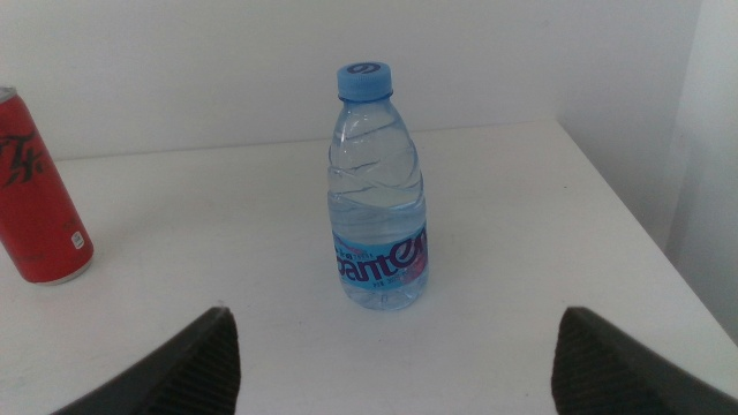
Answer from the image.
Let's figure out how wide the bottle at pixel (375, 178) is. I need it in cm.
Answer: around 6.1 cm
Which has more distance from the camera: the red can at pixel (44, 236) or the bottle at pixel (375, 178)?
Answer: the red can
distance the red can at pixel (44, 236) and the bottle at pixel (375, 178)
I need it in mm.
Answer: around 276 mm
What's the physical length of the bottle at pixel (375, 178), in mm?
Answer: around 165 mm
